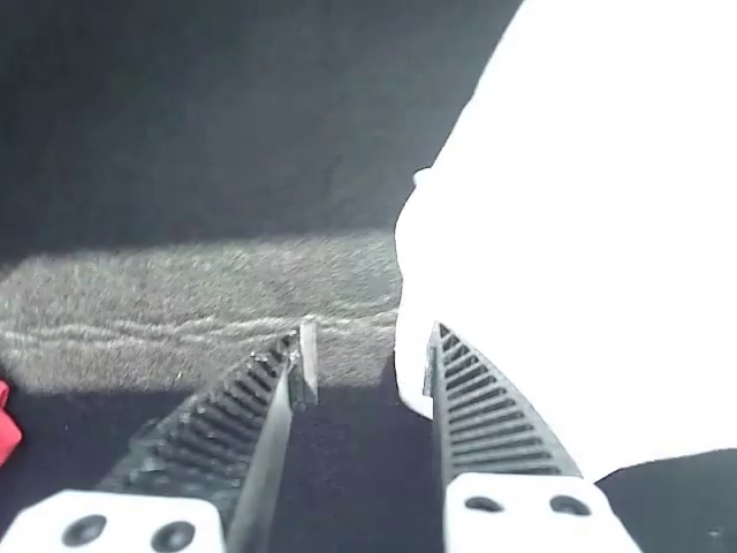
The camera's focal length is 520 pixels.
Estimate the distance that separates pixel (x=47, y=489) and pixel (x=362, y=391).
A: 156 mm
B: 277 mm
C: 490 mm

A

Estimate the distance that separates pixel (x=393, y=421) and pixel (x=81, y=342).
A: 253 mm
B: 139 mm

B

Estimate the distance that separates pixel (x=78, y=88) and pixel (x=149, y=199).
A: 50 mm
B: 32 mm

A

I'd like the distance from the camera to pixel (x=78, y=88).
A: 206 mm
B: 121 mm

A

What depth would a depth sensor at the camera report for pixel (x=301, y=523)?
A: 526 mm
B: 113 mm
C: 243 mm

C

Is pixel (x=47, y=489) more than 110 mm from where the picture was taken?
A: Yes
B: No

A

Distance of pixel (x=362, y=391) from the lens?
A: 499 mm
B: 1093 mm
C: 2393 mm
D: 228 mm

D

